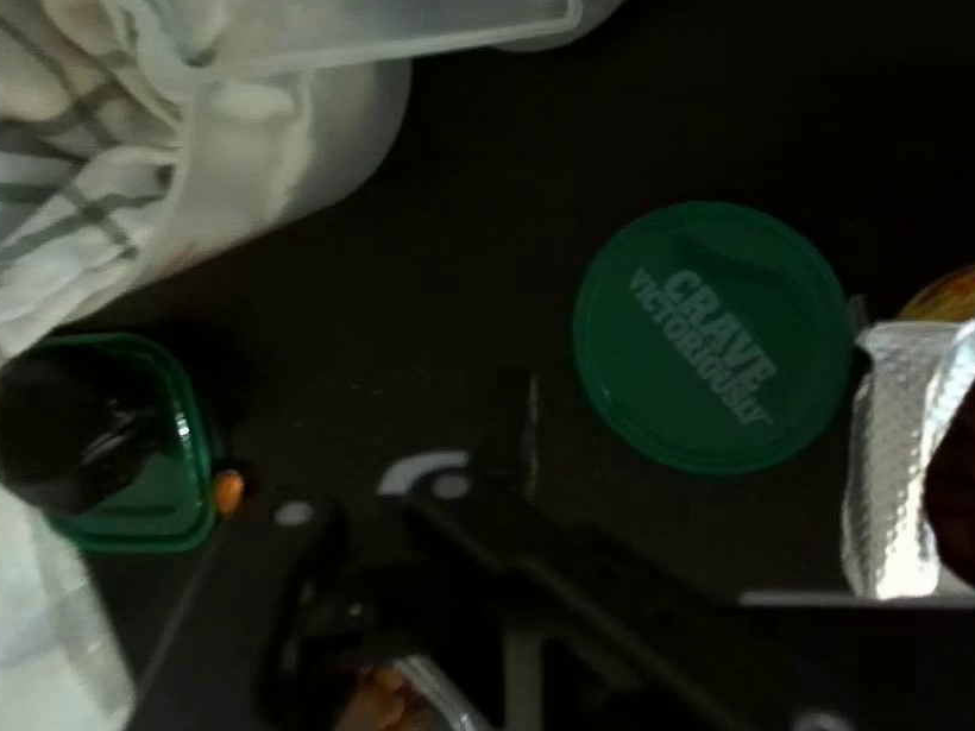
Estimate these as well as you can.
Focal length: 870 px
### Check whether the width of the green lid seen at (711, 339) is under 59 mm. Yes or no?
No.

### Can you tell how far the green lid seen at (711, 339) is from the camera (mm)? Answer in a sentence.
The z-distance from the camera to the green lid seen at (711, 339) is 272 mm.

